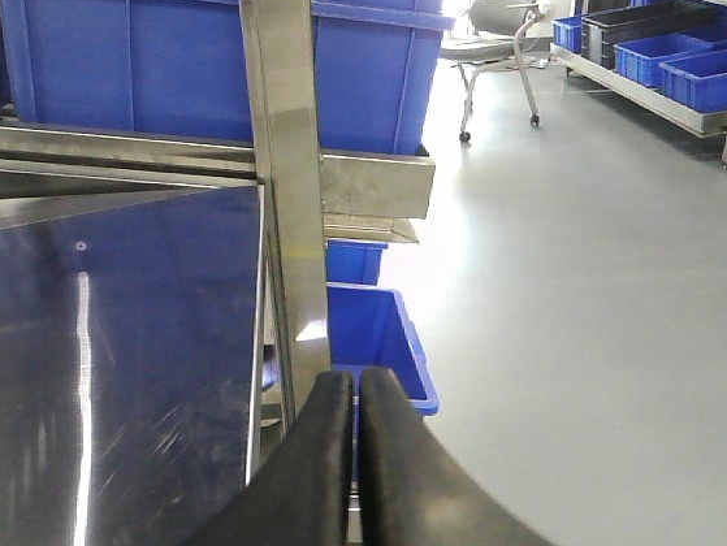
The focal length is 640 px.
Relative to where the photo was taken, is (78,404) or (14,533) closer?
(14,533)

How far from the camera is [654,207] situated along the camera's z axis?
2.47m

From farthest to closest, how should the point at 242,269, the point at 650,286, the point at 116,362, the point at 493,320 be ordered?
the point at 650,286, the point at 493,320, the point at 242,269, the point at 116,362

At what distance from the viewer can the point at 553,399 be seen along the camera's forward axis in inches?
59.30

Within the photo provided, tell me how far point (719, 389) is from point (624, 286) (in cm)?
48.1

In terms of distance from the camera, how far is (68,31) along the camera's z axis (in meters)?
0.64

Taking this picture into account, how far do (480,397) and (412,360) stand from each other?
519 mm

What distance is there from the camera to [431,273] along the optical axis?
6.720ft

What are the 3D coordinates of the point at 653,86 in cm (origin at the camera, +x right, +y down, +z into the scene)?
(141.8, -91.6, 317.6)

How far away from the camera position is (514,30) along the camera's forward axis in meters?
3.36

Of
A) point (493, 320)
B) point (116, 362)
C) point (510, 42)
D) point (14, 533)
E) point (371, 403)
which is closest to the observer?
point (371, 403)

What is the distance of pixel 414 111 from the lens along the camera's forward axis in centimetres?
72.3

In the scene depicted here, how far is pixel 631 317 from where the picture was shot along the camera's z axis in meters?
1.81

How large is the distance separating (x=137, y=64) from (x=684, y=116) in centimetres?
284.2

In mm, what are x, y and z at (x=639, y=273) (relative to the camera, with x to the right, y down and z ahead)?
(855, 1, 2025)

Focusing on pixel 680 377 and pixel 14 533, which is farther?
pixel 680 377

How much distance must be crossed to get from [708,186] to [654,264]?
0.80m

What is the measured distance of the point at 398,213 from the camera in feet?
2.40

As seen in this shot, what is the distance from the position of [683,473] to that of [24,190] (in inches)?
50.18

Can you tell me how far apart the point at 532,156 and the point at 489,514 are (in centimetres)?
307.5

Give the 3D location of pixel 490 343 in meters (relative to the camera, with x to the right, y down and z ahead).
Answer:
(0.335, 0.187, 1.707)

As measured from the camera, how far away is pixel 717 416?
1453 mm

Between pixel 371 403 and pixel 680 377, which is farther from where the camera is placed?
pixel 680 377
